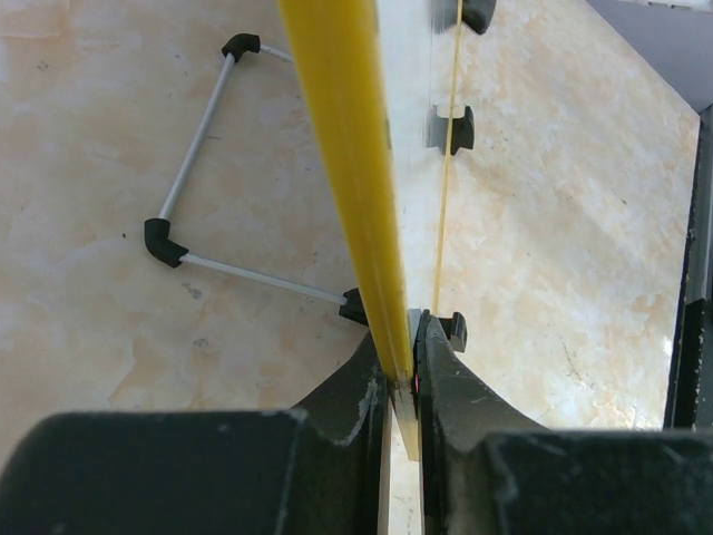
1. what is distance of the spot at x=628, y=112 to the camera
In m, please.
Approx. 0.505 metres
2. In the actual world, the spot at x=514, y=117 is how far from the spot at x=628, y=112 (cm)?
Approx. 19.9 centimetres
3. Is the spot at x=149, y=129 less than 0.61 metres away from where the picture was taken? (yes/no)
Yes
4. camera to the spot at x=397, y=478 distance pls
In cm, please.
Approx. 23.9 centimetres
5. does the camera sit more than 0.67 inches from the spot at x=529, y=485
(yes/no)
Yes
